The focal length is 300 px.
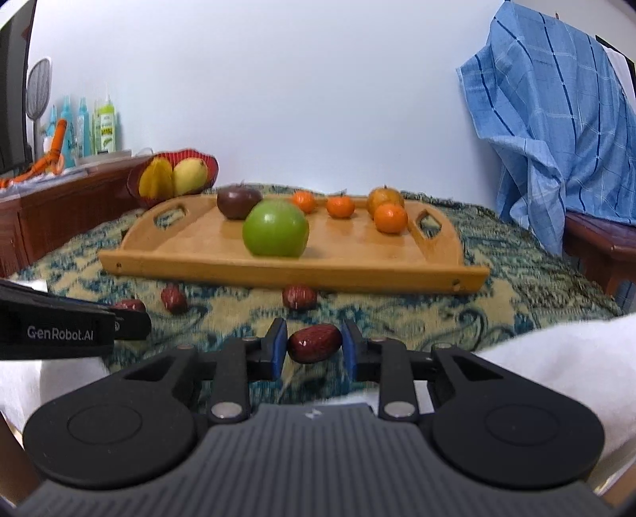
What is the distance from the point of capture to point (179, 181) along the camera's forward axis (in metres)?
0.55

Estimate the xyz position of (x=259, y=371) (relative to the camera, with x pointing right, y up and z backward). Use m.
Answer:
(-0.019, -0.041, -0.096)

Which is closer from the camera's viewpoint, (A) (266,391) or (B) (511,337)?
(A) (266,391)

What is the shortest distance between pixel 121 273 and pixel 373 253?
0.26 meters

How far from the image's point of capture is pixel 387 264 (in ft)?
0.77

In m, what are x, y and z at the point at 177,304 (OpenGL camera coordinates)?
(-0.109, -0.040, -0.216)

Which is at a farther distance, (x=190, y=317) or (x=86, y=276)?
(x=86, y=276)

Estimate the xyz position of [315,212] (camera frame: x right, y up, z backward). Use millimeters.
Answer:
(0, 61, -437)

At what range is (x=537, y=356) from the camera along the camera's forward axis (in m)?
0.14

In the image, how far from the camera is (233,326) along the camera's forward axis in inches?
8.27

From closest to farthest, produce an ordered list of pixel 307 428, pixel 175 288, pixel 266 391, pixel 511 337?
pixel 307 428, pixel 266 391, pixel 511 337, pixel 175 288

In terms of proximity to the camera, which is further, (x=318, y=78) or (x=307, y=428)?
(x=318, y=78)

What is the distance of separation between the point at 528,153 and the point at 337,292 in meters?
0.56

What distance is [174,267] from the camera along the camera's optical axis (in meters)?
0.25

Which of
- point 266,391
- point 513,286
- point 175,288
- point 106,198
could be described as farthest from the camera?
point 106,198

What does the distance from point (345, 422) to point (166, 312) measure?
209 millimetres

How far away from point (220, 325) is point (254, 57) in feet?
2.50

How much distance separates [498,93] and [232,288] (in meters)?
0.82

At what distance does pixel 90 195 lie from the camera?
19.50 inches

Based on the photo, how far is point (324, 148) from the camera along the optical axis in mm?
756

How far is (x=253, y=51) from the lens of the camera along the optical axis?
0.67 meters

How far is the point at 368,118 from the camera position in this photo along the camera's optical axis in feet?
2.35

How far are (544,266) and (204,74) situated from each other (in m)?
0.91
